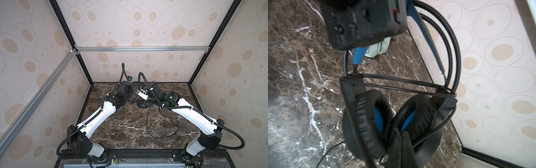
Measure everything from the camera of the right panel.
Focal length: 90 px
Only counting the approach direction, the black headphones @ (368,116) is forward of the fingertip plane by 33 mm.
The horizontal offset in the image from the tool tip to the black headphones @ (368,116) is 44 mm left.
